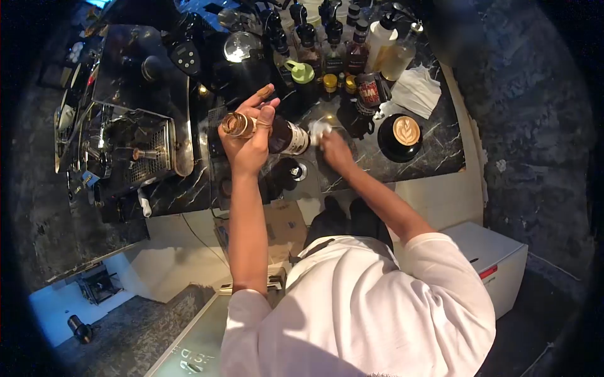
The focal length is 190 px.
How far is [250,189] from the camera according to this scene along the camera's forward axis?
0.991 feet

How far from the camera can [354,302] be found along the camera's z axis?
0.827 feet

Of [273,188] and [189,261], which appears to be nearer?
[273,188]

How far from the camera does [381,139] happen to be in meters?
0.59

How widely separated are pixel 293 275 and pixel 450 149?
696 mm

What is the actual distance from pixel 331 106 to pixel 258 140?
1.453ft

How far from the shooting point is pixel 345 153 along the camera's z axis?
0.54 metres

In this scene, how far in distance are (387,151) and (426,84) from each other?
1.078 feet

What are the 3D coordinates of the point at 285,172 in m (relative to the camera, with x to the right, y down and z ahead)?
(-0.072, -0.064, 0.641)

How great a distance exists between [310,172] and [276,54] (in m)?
0.39

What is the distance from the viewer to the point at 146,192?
73.3 cm

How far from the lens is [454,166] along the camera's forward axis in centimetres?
55.9

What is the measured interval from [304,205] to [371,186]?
3.330ft

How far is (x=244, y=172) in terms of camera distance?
0.914 ft

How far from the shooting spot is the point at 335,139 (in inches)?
21.89

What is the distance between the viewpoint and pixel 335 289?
30.6 centimetres

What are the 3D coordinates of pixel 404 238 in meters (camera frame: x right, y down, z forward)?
(0.204, 0.098, 0.362)

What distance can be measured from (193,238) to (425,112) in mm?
2104

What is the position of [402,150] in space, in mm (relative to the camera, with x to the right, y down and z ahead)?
(321, -141, 589)
